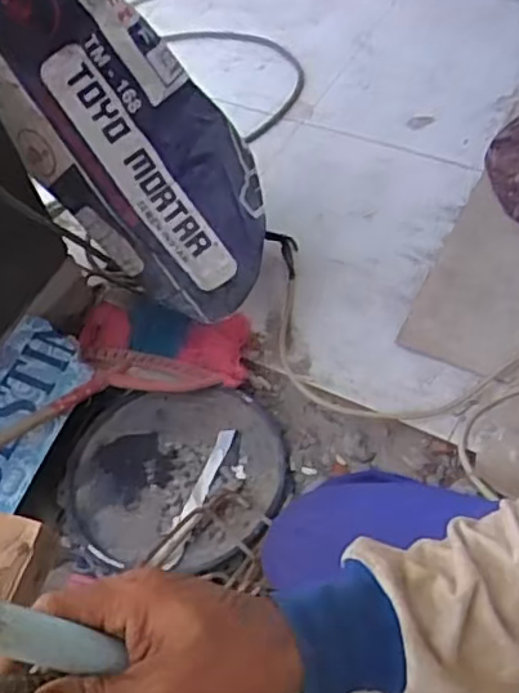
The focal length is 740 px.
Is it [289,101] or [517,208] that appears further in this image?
[289,101]

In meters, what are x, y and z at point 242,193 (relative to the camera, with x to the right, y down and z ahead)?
(-0.021, -0.196, 0.969)

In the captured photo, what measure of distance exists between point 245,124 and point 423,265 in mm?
482

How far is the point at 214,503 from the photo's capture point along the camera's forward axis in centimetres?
92.3

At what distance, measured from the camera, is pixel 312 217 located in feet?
4.096

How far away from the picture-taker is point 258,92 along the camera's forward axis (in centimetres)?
146.9

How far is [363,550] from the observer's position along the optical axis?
387mm

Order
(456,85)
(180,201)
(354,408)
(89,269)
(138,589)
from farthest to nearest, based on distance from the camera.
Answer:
(456,85)
(89,269)
(354,408)
(180,201)
(138,589)

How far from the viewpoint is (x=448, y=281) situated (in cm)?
110.3

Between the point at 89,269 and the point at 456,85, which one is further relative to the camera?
the point at 456,85

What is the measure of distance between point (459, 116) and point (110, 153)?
74.1cm

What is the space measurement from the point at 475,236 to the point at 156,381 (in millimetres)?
541

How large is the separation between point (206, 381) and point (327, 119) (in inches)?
24.23

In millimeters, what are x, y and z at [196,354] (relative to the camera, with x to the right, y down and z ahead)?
(-90, 13, 1053)

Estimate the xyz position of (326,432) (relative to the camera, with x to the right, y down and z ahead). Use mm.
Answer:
(92, 118, 1007)

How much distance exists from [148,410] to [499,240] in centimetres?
59.9

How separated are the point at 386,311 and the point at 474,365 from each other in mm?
166

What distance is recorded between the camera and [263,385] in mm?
1069

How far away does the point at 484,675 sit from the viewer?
38.0 centimetres

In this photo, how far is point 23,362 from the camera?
3.356ft

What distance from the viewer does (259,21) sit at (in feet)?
5.260

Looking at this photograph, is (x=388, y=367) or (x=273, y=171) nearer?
(x=388, y=367)

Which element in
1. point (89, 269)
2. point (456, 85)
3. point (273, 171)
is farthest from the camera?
point (456, 85)
